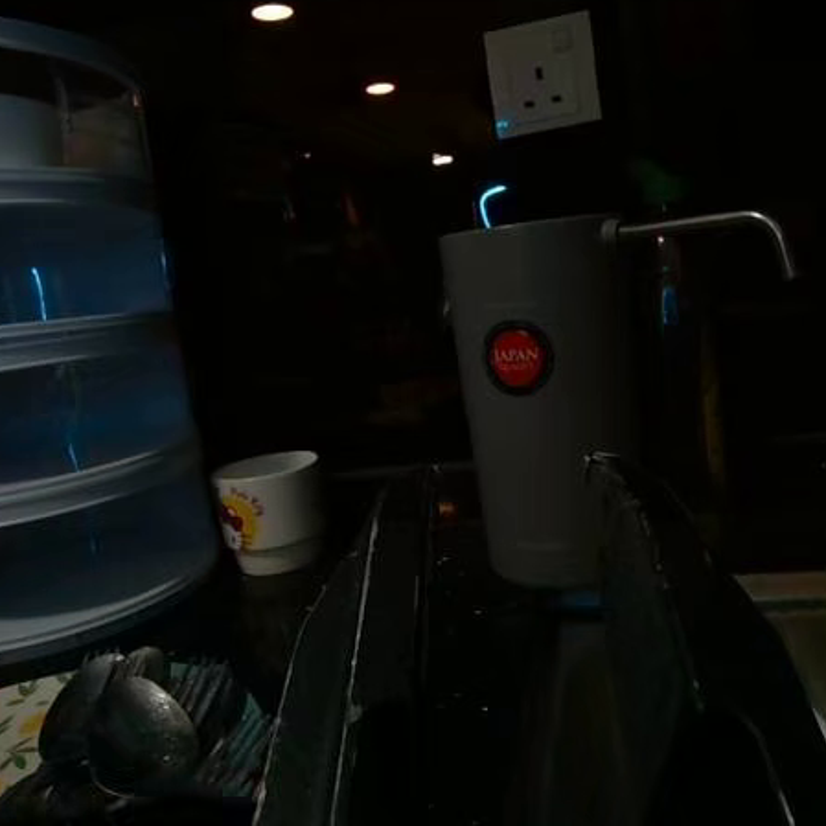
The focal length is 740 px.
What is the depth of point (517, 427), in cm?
47.0
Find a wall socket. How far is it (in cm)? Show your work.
Location: (541, 72)
Opposite edges: (533, 22), (552, 129)
Size in the image = √((552 − 533)² + (129 − 22)²) = 109 px
Actual size ≈ 8.1 cm
Depth = focal length × actual size / size in the image = 740 × 8.1 / 109 = 55.0 cm
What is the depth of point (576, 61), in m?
0.563
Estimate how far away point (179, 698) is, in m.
0.337
